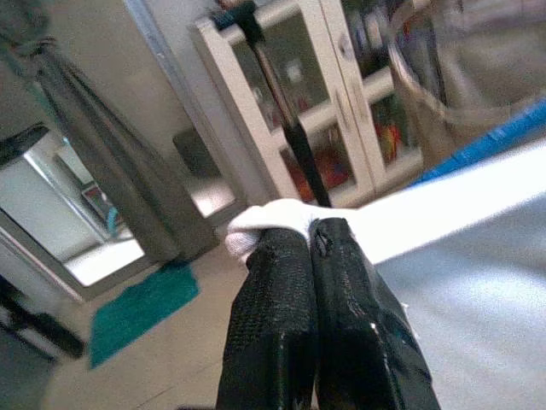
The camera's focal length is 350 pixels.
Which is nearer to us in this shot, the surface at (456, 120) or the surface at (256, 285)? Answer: Closer: the surface at (256, 285)
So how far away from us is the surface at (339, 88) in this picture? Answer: Roughly 46.0 inches.
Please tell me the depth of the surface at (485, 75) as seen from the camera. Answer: 25.6 inches, roughly.
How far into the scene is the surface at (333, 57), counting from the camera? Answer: It's 44.1 inches away.
